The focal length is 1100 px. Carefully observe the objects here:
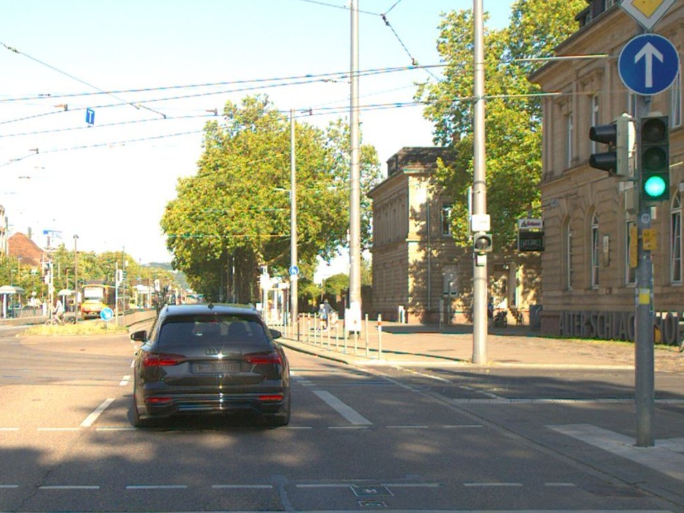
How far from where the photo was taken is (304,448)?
11149mm

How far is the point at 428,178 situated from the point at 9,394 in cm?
5845

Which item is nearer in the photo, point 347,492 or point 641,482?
point 347,492

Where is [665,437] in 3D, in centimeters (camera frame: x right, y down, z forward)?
(340, 181, 1189)

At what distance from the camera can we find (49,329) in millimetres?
50721

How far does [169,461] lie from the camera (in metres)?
10.3

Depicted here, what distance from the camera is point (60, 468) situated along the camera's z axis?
9.85 meters

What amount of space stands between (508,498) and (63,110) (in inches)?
635

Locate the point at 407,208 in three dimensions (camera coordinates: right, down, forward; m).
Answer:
(4.34, -3.08, 74.26)

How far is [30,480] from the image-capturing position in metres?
9.02

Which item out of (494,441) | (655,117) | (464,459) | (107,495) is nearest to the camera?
(107,495)

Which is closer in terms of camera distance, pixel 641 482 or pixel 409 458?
pixel 641 482

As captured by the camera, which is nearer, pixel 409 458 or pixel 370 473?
pixel 370 473

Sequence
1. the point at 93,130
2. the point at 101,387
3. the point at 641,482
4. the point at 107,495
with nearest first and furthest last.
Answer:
the point at 107,495 < the point at 641,482 < the point at 101,387 < the point at 93,130

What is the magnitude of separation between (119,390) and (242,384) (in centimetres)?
632

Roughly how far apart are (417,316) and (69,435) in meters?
62.2

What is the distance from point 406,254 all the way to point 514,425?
61.3 metres

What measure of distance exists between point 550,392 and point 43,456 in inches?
359

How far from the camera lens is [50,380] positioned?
20344 mm

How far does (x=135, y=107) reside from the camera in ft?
73.7

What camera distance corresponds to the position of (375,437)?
39.6 feet

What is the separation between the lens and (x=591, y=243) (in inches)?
1592

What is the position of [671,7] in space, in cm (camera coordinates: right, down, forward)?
(330, -238, 1150)
